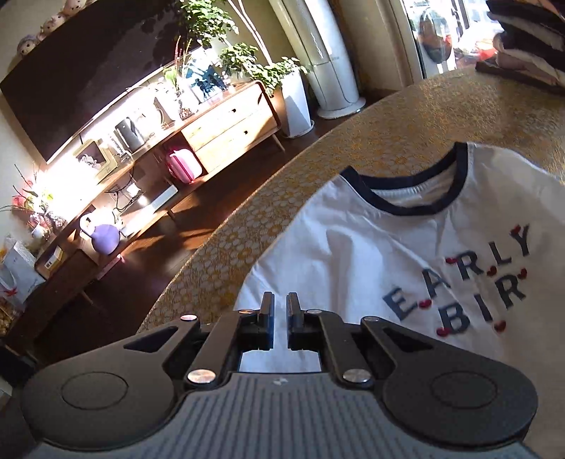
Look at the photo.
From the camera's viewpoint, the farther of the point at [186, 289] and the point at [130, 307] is the point at [130, 307].
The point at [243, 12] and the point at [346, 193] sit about 156.9 centimetres from each other.
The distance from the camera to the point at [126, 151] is 134.6 centimetres.
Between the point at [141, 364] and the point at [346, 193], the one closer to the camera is the point at [141, 364].
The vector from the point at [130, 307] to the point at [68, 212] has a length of 68.5 centimetres.
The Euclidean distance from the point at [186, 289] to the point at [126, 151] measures 140.3 centimetres.
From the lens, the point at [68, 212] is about 119.3 centimetres away.
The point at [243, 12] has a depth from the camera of 113.3 centimetres.
